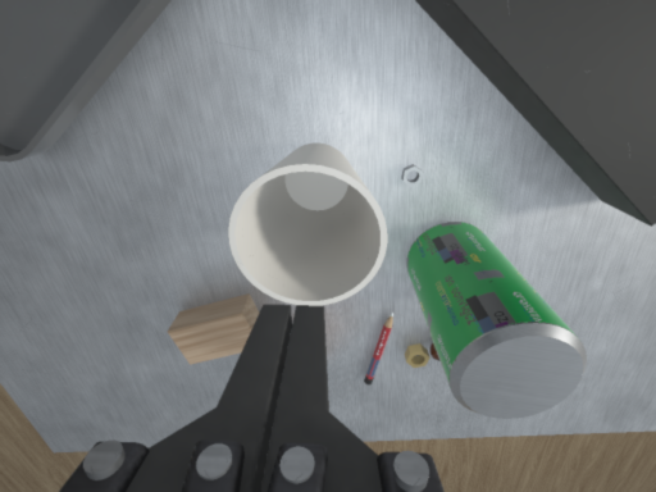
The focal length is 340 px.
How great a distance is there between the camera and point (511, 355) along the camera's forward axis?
0.159m

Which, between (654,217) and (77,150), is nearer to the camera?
(654,217)

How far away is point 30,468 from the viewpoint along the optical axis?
1.563 metres

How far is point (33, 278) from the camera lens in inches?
11.41

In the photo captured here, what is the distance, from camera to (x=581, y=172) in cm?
22.8

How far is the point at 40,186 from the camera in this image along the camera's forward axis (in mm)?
251

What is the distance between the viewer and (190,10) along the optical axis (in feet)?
0.654

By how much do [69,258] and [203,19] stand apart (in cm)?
21.5

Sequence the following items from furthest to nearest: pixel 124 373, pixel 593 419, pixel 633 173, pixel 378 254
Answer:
pixel 593 419
pixel 124 373
pixel 633 173
pixel 378 254

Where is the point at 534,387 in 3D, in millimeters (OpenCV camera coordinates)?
(103, 70, 169)

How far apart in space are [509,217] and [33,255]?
380 millimetres

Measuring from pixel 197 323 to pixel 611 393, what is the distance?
411 millimetres

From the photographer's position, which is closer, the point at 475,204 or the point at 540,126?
the point at 540,126

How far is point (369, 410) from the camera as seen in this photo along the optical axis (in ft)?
1.195

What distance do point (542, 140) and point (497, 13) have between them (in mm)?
104

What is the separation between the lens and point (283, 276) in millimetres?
184

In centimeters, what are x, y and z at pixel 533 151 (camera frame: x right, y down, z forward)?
(14.2, -6.5, 23.5)
